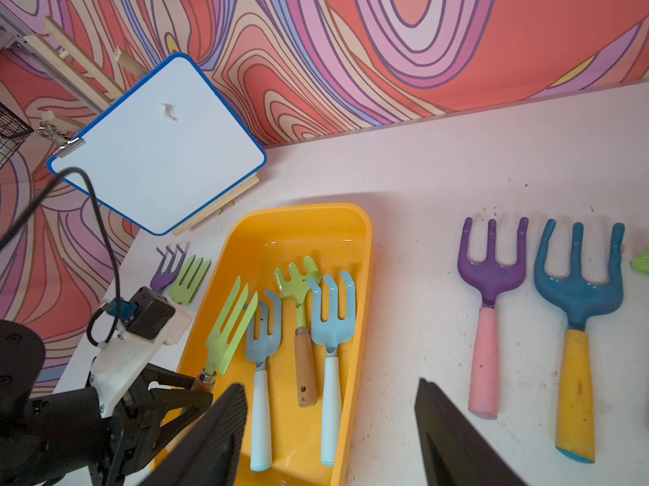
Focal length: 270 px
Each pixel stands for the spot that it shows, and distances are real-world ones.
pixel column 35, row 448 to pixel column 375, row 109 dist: 58.3 cm
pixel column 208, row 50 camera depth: 53.0 cm
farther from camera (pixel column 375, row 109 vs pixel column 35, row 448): pixel column 375, row 109
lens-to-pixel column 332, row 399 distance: 32.3 cm
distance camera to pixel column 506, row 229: 34.5 cm
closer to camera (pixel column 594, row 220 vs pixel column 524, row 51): pixel column 594, row 220
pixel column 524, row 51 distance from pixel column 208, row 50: 53.7 cm
